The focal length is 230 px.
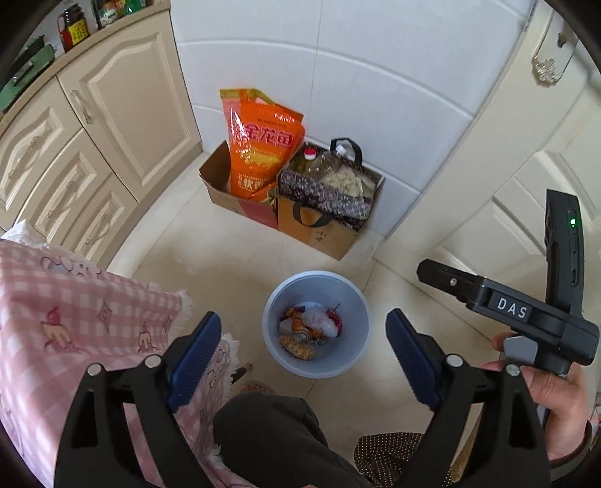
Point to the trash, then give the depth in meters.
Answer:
[312,330], 0.683 meters

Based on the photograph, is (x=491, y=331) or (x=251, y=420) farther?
(x=491, y=331)

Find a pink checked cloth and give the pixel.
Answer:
[75, 312]

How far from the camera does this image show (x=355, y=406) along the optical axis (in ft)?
2.099

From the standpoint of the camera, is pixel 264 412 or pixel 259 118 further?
pixel 259 118

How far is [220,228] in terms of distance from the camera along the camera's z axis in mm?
861

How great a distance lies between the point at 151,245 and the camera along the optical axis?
80.5 cm

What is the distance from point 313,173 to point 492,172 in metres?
0.473

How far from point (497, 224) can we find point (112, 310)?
694 millimetres

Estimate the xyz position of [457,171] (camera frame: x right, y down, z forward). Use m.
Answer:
(0.316, -0.163, 0.376)

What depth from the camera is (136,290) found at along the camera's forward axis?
0.733 ft

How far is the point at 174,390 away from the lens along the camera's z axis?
0.197 ft

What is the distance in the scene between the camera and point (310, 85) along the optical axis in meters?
0.489

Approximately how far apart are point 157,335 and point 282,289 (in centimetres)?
30.4

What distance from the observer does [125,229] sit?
2.501 ft

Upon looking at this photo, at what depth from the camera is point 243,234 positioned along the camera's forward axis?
0.858 metres

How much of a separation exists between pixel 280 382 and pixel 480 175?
788mm

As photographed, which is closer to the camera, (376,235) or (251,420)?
(251,420)

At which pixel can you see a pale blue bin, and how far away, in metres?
[353,300], 0.563 metres

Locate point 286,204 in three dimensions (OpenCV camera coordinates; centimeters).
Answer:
(-4.9, -13.6, 67.0)
